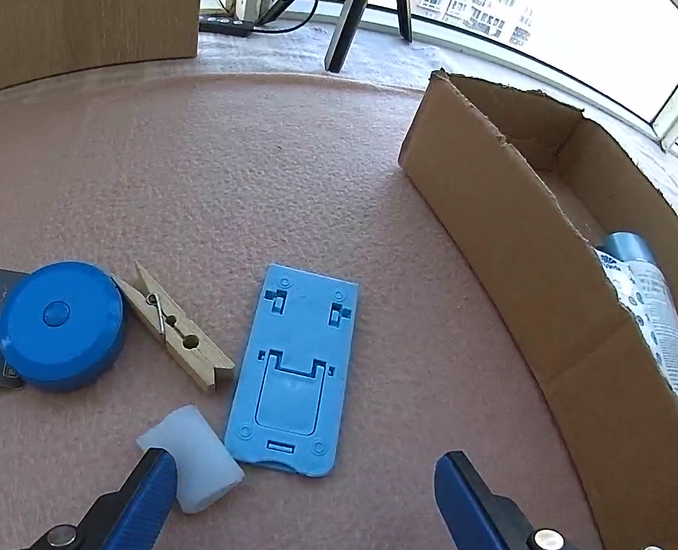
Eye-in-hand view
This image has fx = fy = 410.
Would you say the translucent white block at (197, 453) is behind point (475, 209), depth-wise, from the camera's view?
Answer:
No
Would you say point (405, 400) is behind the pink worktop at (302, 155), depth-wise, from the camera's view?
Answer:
No
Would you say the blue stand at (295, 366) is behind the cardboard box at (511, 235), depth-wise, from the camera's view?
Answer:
No
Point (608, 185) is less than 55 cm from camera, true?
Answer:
Yes
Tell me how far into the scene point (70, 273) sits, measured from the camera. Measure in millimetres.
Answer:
127 mm
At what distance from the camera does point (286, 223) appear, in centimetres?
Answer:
18.8 cm
